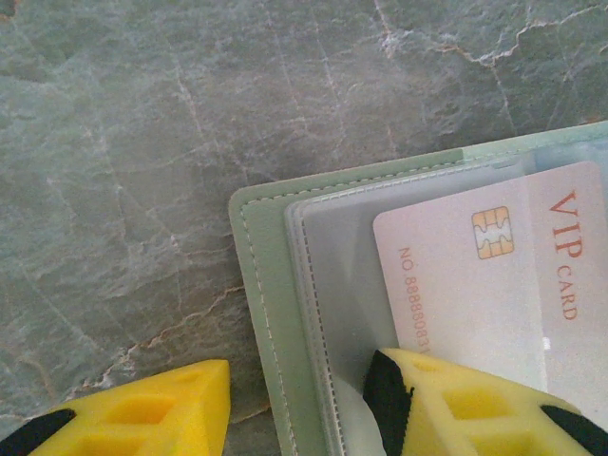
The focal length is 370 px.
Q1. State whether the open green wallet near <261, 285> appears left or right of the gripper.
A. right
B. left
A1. B. left

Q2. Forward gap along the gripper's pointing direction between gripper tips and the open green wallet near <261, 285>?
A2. 6 millimetres.

